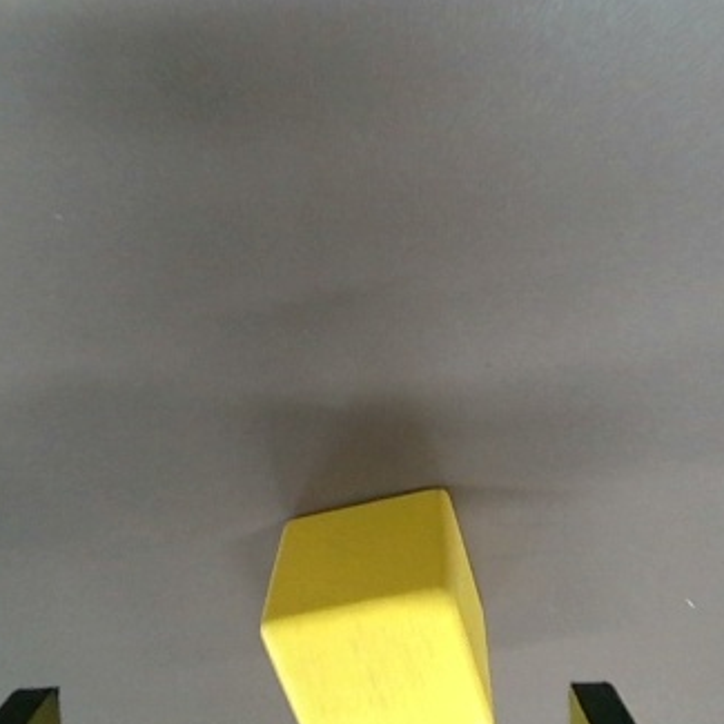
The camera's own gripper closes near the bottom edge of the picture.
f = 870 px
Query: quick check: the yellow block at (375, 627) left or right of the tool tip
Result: Right
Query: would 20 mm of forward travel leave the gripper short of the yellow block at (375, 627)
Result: Yes
